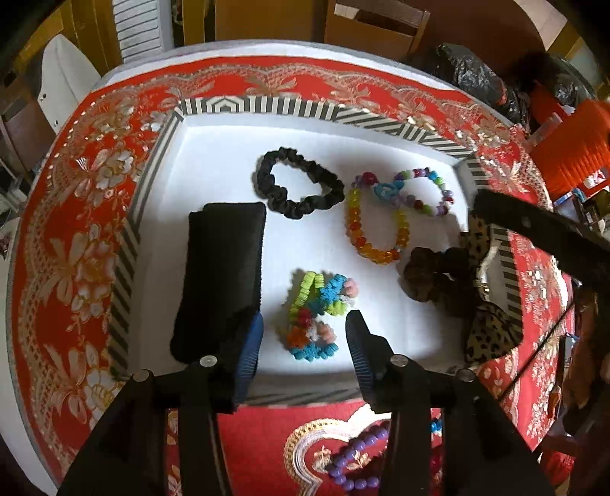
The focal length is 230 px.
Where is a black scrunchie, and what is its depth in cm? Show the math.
Location: (278, 202)
Opposite edges: (260, 166), (330, 208)
Span in the image = sqrt((330 - 260)^2 + (208 - 166)^2) = 82 px
Real span: about 6.5 cm
Depth = focal length * real span / span in the image = 230 * 6.5 / 82 = 18.2 cm
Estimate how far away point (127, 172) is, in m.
0.166
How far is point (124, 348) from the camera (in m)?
0.105
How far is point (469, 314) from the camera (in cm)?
16.5
